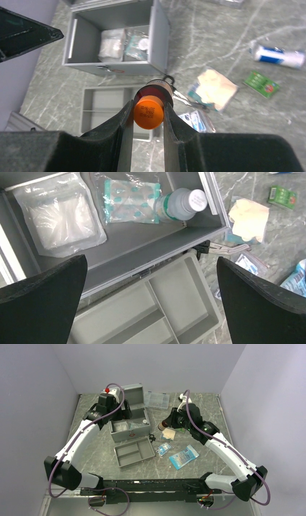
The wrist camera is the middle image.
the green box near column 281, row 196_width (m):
0.035
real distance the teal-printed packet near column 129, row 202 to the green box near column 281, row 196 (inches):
12.0
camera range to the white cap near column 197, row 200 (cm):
29.3
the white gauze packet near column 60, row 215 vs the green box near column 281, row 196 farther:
green box
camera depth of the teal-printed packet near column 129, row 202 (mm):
360
